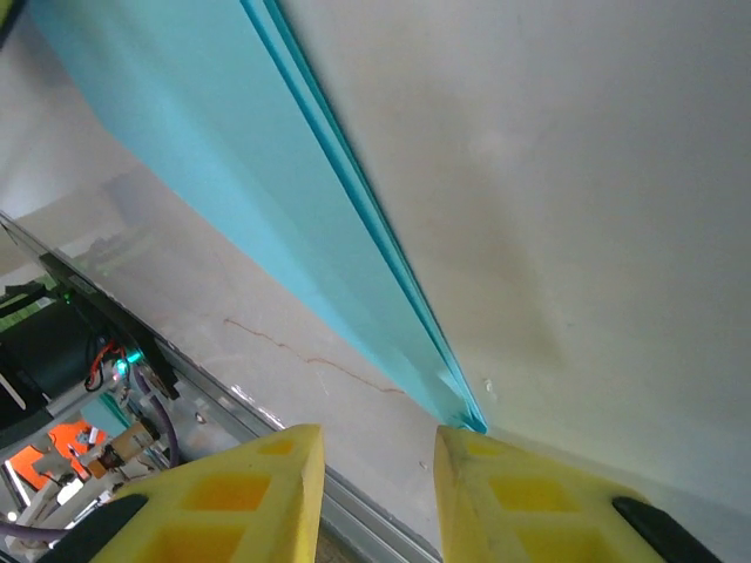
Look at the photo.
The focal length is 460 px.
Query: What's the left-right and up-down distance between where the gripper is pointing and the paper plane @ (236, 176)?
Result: 3.2 cm to the left, 4.8 cm up
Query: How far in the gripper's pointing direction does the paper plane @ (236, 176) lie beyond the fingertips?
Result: approximately 3.1 cm
